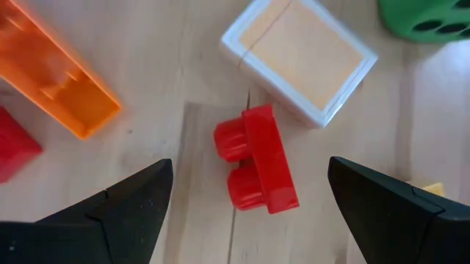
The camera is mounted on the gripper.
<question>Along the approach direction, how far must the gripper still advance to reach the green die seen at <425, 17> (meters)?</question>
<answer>It's 0.075 m.</answer>
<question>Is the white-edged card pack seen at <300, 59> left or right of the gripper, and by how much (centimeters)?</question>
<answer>Just about 3.4 cm right.</answer>
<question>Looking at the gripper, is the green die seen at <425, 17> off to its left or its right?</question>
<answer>The green die seen at <425, 17>? right.</answer>
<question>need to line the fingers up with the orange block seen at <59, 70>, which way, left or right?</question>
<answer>left</answer>
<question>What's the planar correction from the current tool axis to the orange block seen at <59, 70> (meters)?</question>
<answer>The in-plane displacement from the gripper axis to the orange block seen at <59, 70> amounts to 0.108 m left and 0.041 m up.</answer>
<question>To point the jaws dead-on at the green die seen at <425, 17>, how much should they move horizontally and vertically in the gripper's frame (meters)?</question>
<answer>To center the green die seen at <425, 17> on the tool axis, the gripper moves 0.115 m right and 0.070 m up.</answer>
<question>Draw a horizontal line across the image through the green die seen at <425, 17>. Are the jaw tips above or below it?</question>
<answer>In the image, the jaw tips are below the green die seen at <425, 17>.</answer>
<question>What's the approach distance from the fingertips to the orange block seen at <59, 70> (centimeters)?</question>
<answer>The orange block seen at <59, 70> is 4.0 cm ahead.</answer>
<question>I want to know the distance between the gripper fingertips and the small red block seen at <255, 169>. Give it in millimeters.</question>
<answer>Approximately 36 mm.</answer>
